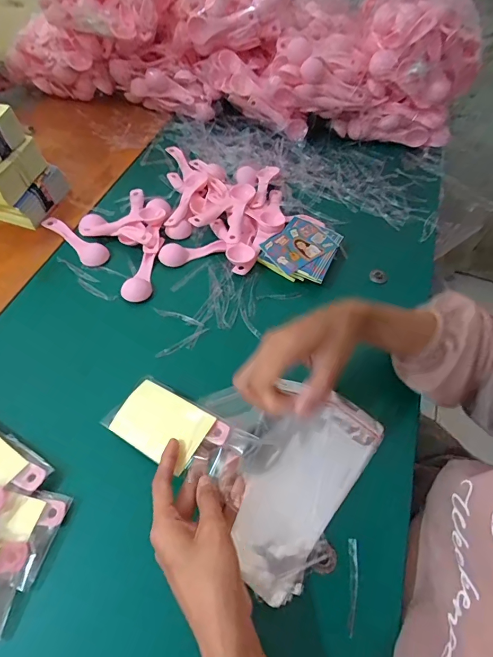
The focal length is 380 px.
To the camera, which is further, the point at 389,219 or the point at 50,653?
the point at 389,219

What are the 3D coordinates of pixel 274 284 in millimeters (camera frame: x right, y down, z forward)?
(36, -56, 493)

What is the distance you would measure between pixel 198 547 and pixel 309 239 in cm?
37.3

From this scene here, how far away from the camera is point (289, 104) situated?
61.3cm

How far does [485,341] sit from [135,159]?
55.4cm

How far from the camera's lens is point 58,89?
2.181 ft

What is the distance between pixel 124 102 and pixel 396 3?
0.451m

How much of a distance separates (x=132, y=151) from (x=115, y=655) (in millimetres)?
639

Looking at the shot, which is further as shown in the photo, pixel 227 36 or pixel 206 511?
pixel 227 36

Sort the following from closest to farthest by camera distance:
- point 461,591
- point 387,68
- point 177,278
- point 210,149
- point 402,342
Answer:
point 461,591 → point 402,342 → point 177,278 → point 387,68 → point 210,149

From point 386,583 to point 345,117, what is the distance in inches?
24.83

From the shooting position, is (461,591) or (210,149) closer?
(461,591)

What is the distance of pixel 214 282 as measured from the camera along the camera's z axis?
48.7 cm

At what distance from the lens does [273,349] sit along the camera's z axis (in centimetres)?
28.4

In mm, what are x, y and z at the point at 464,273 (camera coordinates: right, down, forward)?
(849, -214, 1489)

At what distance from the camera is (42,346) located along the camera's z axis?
1.497ft

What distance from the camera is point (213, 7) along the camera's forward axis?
0.561 m

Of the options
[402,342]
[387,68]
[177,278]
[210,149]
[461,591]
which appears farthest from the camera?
[210,149]

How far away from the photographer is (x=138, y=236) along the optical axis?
491mm

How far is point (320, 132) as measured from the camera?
25.79 inches

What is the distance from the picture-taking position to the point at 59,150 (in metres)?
0.604

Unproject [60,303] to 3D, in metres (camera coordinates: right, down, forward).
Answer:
(-0.226, -0.030, 0.463)

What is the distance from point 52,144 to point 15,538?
570mm
